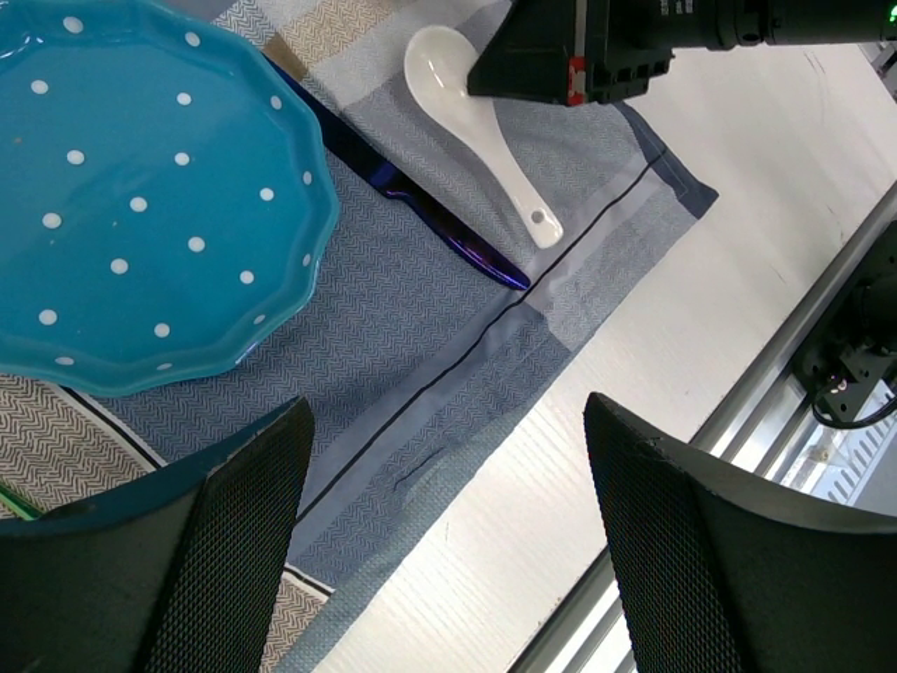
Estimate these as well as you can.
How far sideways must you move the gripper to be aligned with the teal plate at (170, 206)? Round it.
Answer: Left: 14 cm
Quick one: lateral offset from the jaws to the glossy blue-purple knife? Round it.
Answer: Left: 6 cm
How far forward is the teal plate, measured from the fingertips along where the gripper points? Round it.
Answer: Approx. 15 cm
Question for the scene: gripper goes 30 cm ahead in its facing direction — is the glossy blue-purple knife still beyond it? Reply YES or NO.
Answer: NO
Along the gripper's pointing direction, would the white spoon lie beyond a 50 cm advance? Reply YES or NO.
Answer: NO
